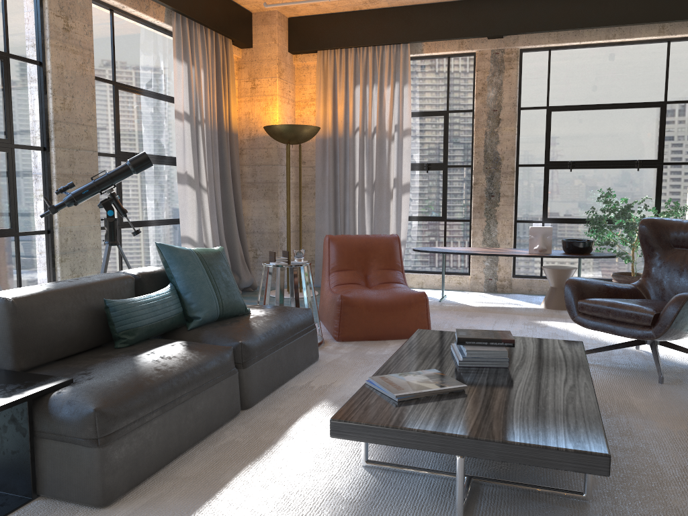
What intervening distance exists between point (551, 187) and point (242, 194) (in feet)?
11.7

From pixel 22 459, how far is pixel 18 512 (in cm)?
18

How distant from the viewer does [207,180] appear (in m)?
6.20

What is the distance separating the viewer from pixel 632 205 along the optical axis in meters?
5.71

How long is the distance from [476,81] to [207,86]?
2.94m

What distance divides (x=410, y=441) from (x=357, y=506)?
0.33 m

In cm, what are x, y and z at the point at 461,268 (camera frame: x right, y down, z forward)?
(138, 12, 700)

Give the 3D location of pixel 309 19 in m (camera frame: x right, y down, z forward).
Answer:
(-0.41, -2.80, 7.01)

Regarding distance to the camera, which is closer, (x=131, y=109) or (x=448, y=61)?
(x=131, y=109)

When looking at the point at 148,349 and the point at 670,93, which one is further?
the point at 670,93

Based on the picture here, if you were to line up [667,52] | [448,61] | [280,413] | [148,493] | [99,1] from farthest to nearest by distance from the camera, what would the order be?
[448,61] > [667,52] > [99,1] > [280,413] > [148,493]

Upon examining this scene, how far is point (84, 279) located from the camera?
287 cm

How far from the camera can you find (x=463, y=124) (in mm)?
6826

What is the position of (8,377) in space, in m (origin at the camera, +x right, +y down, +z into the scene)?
(-1.29, 0.46, 2.29)

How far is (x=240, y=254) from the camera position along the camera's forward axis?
6609mm

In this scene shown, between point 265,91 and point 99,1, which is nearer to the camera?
point 99,1

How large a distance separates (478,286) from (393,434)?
5063mm

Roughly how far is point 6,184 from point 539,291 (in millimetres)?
5275

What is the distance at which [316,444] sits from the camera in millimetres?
2594

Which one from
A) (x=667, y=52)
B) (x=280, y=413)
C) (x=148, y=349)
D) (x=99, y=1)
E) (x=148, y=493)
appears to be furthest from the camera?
(x=667, y=52)

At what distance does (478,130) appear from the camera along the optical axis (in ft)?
22.0

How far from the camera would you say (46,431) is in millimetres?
2101

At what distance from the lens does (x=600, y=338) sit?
15.0 ft
